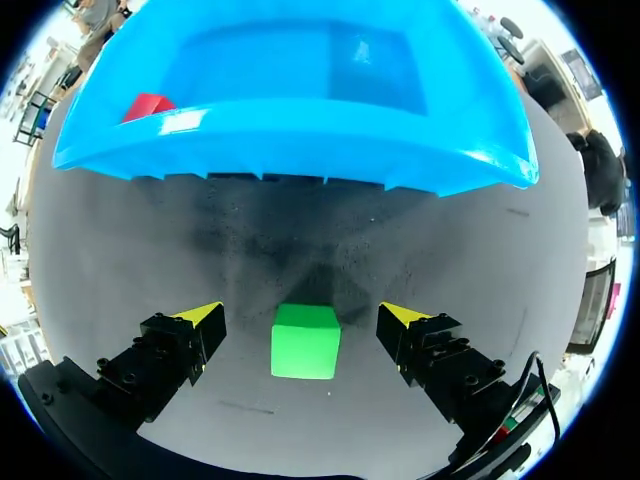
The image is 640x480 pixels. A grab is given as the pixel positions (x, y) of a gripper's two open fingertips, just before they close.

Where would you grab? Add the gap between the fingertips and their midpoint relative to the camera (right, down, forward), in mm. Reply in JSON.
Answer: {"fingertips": [[258, 328], [354, 335]], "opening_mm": 52, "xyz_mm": [-1, 54, 104]}

